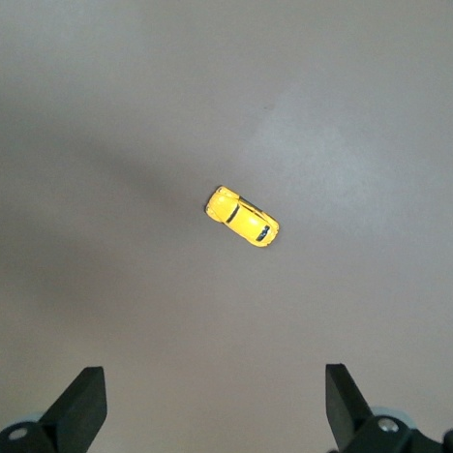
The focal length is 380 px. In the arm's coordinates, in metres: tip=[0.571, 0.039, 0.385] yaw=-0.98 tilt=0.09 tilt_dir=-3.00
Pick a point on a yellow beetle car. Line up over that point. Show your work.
Yellow beetle car: pixel (226, 207)
Going straight down, the gripper lands at: (241, 227)
Gap right in the image ≈ -0.018 m
Gap up in the image ≈ 0.027 m
Image right, in the arm's axes = (cos(yaw), sin(yaw)) = (cos(-0.98), sin(-0.98)) = (0.557, -0.830)
Image up, in the arm's axes = (-sin(yaw), cos(yaw)) = (0.830, 0.557)
Move = gap right · image right + gap up · image up = -0.018 · (0.557, -0.830) + 0.027 · (0.830, 0.557) = (0.012, 0.030) m
Target = tip + move = (0.571, 0.039) + (0.012, 0.030) = (0.583, 0.069) m
Length of the move = √(0.012² + 0.030²) = 0.032 m
Lined up to begin with (within 0.02 m)? 0.032 ≥ 0.02, so no
